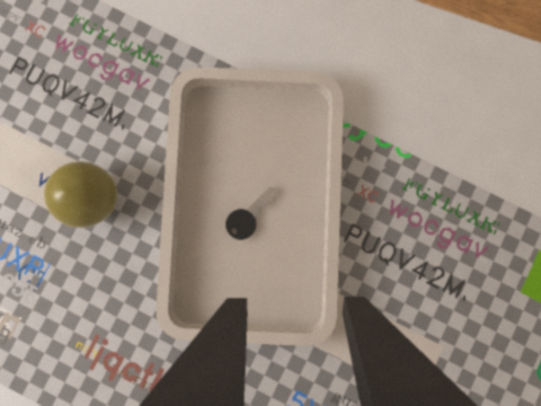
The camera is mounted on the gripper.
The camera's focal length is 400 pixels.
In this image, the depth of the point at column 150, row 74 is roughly 29 centimeters.
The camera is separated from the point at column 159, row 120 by 29 centimeters.
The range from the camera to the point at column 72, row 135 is 28 centimeters.
